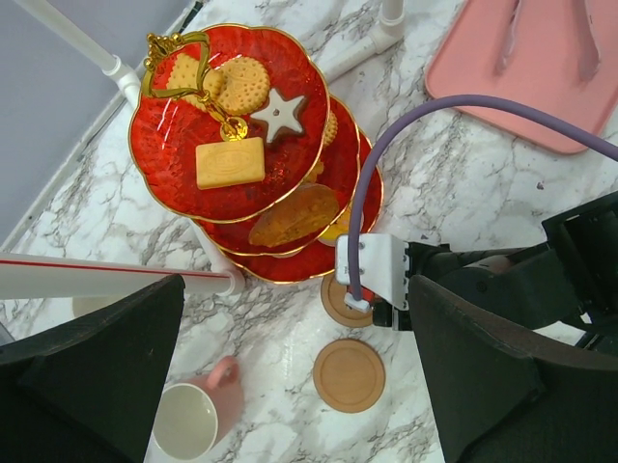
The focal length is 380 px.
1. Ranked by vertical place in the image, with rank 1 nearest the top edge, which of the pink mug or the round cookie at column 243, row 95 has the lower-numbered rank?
the round cookie
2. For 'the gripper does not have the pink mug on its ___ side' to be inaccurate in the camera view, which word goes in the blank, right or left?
left
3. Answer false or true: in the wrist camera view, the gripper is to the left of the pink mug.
false
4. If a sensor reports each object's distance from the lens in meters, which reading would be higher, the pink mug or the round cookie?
the pink mug
